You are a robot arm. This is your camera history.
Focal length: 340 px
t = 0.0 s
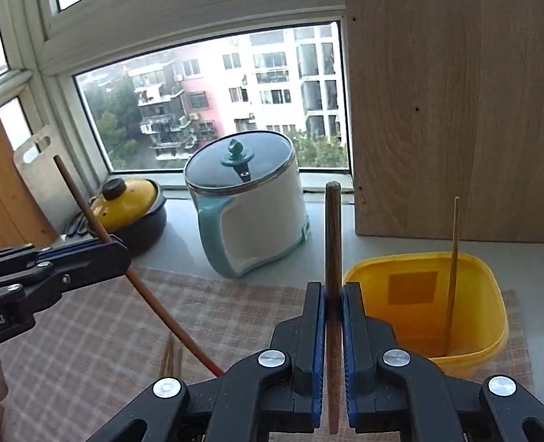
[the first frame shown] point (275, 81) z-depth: 0.57 meters
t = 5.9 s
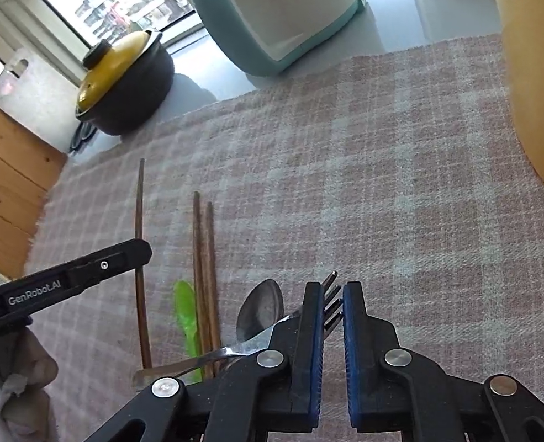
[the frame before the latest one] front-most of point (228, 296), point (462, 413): Point (462, 413)
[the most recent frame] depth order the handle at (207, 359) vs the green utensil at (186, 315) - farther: The green utensil
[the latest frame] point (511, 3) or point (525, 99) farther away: Point (525, 99)
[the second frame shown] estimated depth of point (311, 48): 0.31 meters
